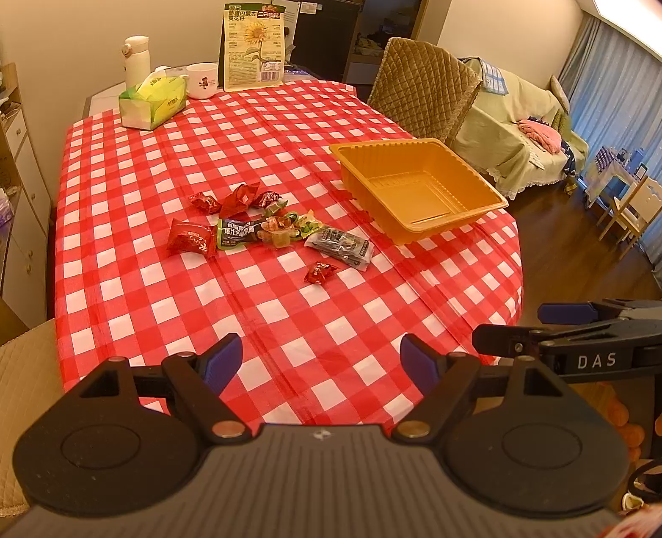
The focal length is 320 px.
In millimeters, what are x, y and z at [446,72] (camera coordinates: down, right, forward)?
(-727, 438, 955)

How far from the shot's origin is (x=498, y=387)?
3.33 inches

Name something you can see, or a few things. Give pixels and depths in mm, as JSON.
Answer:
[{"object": "empty orange tray", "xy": [478, 180], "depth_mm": 544}, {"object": "grey packet", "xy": [340, 247], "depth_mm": 406}, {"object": "white mug", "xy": [203, 81], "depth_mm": 635}, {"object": "thermos", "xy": [137, 62], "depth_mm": 521}, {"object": "quilted chair", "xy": [423, 100], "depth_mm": 1074}, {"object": "green tissue box", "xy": [153, 105], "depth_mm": 508}]

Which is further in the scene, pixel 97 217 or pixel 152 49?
pixel 152 49

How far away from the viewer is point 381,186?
555mm

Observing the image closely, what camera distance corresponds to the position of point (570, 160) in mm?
2567

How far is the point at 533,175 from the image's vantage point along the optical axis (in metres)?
2.056

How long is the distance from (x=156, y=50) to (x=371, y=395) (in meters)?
1.523

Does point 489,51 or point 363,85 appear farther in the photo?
point 363,85

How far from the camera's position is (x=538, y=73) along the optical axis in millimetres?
2607

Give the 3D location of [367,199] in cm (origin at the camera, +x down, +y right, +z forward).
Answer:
(-10.5, 5.5, 47.2)

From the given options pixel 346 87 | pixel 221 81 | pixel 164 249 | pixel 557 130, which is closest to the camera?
pixel 164 249

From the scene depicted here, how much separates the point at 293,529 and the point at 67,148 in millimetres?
767

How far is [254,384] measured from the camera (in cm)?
29.0

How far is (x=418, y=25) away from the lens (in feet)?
5.933

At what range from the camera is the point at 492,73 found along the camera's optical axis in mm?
1844

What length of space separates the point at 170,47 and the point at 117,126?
84.8 centimetres

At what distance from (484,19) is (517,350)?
2.810 m
